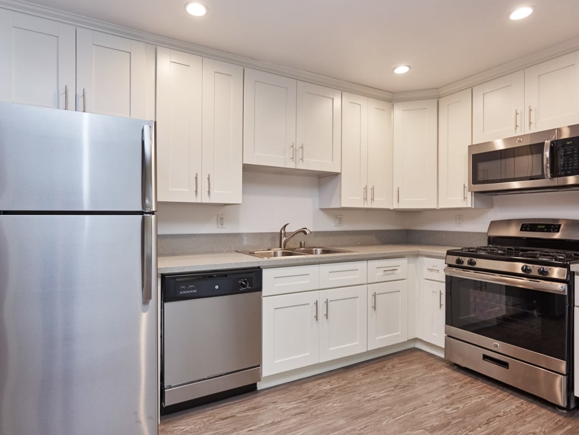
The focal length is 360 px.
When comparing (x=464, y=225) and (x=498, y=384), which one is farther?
(x=464, y=225)

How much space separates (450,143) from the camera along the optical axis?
3.28 metres

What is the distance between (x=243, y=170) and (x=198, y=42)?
0.98 meters

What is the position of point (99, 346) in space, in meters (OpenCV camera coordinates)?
(-0.91, 0.61, 1.68)

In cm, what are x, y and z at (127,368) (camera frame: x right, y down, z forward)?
(-80, 75, 175)

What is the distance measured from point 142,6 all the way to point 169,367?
208 centimetres

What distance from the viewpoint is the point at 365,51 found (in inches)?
104

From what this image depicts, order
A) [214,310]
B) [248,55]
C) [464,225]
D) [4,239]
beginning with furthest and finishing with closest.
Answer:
[464,225], [248,55], [214,310], [4,239]

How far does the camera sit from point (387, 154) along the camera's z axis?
11.4 ft

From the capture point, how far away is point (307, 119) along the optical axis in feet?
9.76

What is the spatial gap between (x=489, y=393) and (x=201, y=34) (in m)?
3.07

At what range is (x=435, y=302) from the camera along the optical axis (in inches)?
121

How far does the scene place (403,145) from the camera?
348cm

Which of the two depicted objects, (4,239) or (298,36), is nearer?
(4,239)

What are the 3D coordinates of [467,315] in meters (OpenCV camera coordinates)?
(1.35, 0.75, 2.78)

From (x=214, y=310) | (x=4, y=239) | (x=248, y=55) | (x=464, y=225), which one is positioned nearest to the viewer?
(x=4, y=239)

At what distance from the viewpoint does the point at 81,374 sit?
1.65m

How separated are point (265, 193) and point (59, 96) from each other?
1.65m

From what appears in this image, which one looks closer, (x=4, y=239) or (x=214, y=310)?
(x=4, y=239)

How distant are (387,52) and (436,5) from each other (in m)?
0.60

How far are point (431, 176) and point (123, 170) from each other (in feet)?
8.88

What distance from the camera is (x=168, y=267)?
6.76 ft

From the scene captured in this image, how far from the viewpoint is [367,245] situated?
3.73 m
